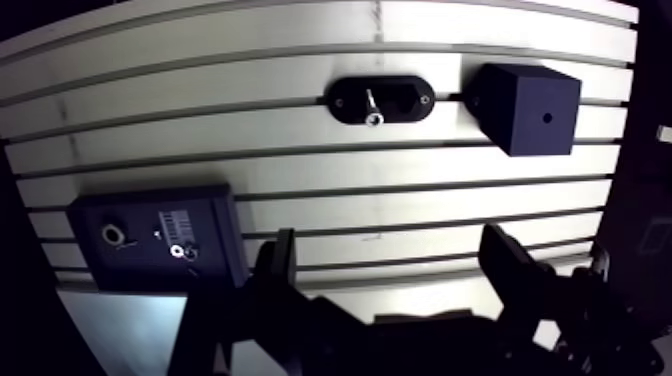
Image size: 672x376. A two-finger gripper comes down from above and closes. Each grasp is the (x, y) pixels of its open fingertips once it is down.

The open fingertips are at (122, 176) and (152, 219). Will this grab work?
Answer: Yes

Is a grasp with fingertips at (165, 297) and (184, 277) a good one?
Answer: No

